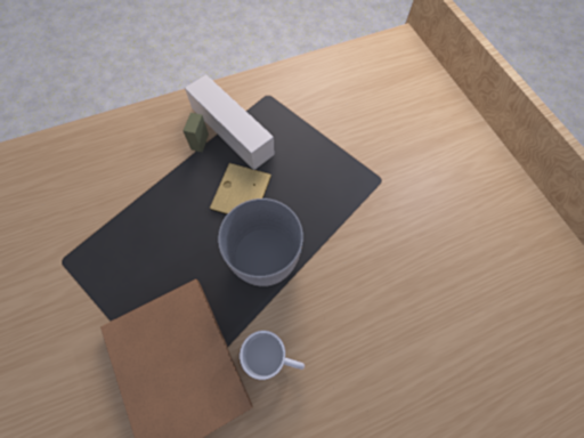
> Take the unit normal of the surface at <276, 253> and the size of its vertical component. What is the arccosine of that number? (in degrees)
0
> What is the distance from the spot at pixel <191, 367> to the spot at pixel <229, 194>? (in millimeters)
334
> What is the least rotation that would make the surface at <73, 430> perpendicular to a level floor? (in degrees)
90
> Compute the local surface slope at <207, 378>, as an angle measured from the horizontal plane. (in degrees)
0
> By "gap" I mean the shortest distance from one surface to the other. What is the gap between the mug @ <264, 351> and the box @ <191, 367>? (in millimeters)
16
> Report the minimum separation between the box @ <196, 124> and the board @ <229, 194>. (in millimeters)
73
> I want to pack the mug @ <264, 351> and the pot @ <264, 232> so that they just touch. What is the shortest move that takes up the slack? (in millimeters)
77
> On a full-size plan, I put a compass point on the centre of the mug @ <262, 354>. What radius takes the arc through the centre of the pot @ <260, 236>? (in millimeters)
181
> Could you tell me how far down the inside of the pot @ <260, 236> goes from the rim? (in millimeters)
111
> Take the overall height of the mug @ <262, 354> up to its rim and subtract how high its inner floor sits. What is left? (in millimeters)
59
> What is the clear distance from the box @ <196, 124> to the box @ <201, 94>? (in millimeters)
16
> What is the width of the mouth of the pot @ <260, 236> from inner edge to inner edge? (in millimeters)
135
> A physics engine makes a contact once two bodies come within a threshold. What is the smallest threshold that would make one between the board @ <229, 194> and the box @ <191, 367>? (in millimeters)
147
